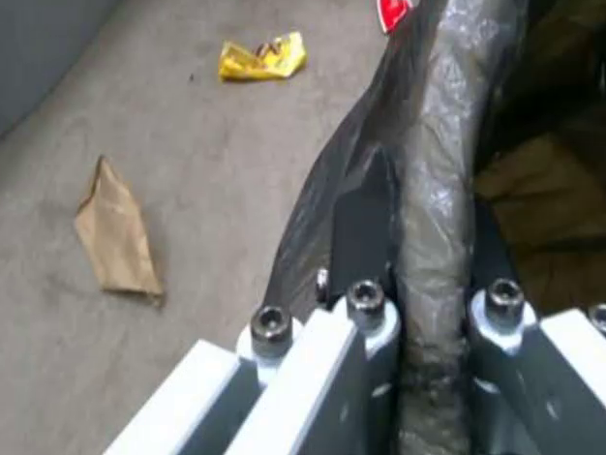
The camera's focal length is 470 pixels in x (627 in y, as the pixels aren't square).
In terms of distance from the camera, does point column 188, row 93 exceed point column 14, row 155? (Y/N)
Y
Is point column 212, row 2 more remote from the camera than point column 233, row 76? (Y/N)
Y
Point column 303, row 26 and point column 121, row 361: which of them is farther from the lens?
point column 303, row 26
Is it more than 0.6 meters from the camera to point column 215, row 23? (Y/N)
Y
